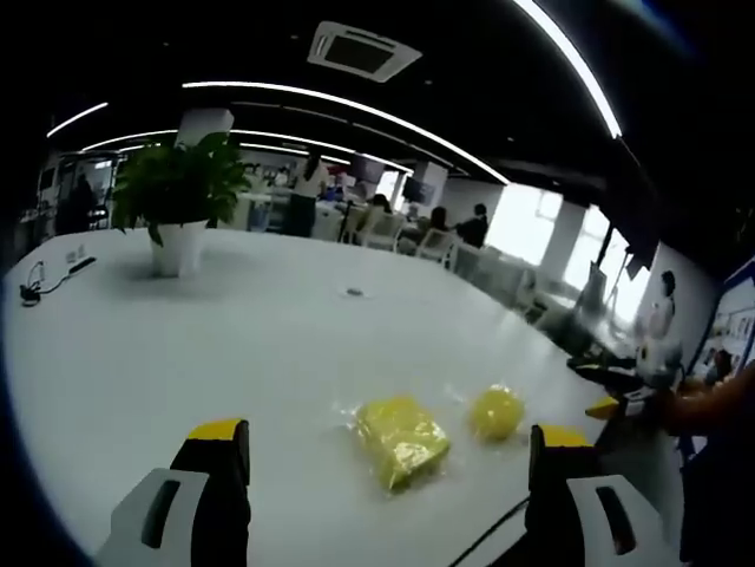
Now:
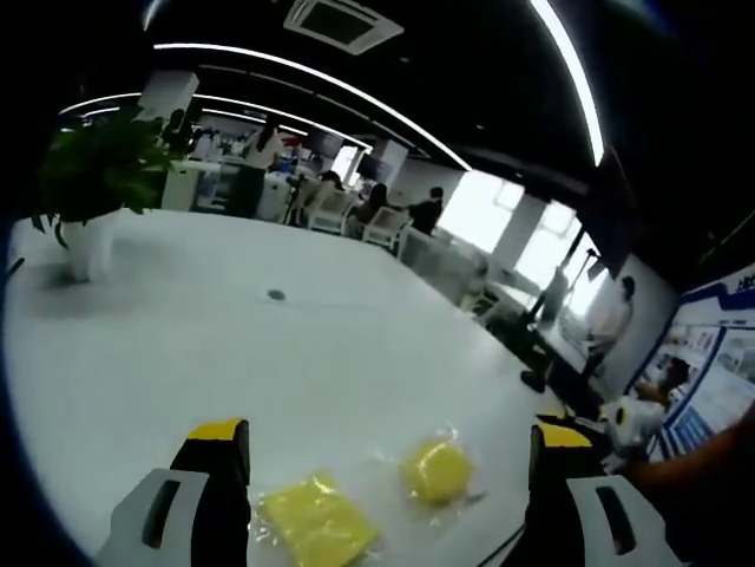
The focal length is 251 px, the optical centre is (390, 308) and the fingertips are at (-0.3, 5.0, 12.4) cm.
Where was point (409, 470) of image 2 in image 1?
[478, 409]
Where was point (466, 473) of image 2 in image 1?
[520, 414]
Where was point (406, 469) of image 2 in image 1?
[475, 408]
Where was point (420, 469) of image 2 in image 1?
[486, 407]
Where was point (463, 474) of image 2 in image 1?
[518, 412]
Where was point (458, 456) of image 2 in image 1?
[514, 400]
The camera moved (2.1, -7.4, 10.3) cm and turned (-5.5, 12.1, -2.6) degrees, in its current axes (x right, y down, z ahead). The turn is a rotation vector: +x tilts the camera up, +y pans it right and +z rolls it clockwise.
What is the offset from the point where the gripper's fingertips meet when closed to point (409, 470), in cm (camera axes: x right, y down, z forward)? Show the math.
Match in image 1: (478, 409)
Lens distortion: too large to triangulate
Estimated depth: about 24.4 cm
Right of the camera: about 2.2 cm
Down from the camera: about 18.7 cm
Offset = (right, down, depth) - fingertips = (2.2, 18.7, 24.4) - (-0.3, 5.0, 12.4) = (2.5, 13.7, 12.0) cm
Would closing now pinch that exact spot? no
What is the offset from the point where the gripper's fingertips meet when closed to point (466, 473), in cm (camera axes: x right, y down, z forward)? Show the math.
Match in image 1: (520, 414)
Lens distortion: too large to triangulate
Estimated depth: about 24.7 cm
Right of the camera: about 9.3 cm
Down from the camera: about 20.1 cm
Offset = (right, down, depth) - fingertips = (9.3, 20.1, 24.7) - (-0.3, 5.0, 12.4) = (9.6, 15.1, 12.3) cm
Would closing now pinch that exact spot? no
